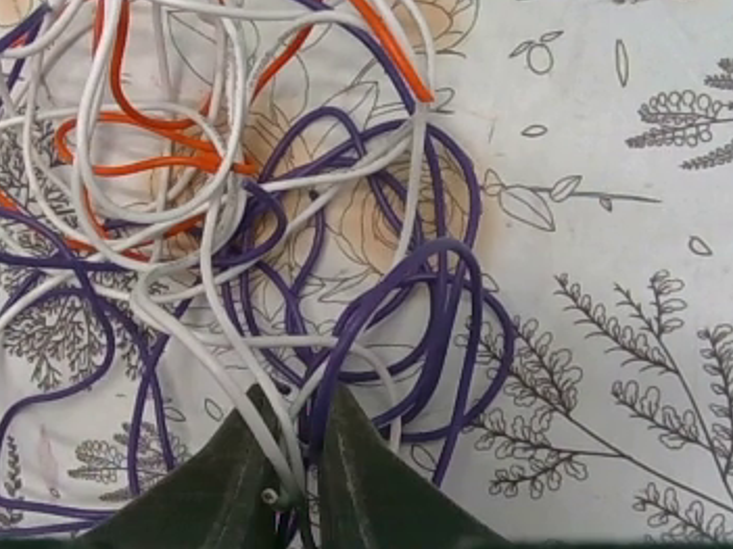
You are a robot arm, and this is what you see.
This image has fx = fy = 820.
What's the straight distance from the surface at (145,63) over to the surface at (188,46)? Answer in a sentence.
=> It's about 0.012 m.
how far the surface at (15,383) from the surface at (278,49)
Tell me briefly.
=> 0.103 m or so.
Can you measure the surface at (90,412) to the surface at (424,393)? Tell me briefly.
=> 0.082 m or so.
From where this photo was taken, how far away is the surface at (188,46)? Answer in a sentence.
=> Its depth is about 0.180 m.
Tell me the distance from the viewpoint to the surface at (683,128). Tell me briefly.
=> 0.150 m, roughly.
What depth would a depth sensor at the camera report for the surface at (145,63)? Answer in a sentence.
=> The camera is 0.183 m from the surface at (145,63).
